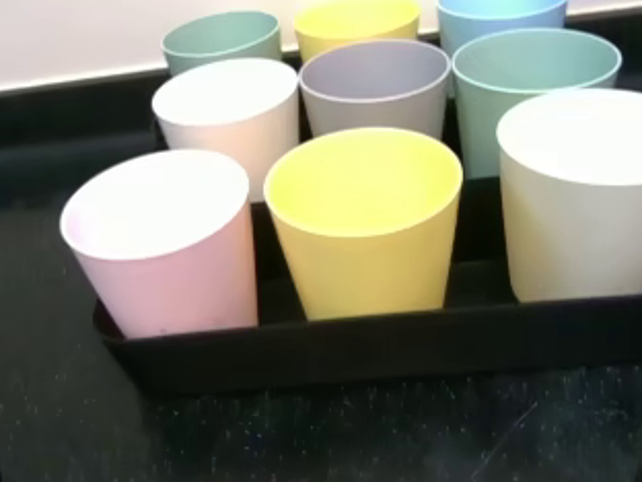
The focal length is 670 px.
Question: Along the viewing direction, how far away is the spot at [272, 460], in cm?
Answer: 26.8 cm

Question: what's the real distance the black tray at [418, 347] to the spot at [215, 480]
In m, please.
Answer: 0.099 m

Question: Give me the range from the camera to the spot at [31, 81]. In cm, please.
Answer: 53.6 cm

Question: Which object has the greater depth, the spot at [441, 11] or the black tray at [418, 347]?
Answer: The spot at [441, 11]

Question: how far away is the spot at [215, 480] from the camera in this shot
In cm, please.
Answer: 26.2 cm

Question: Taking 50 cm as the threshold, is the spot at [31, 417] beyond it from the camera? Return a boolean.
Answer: False

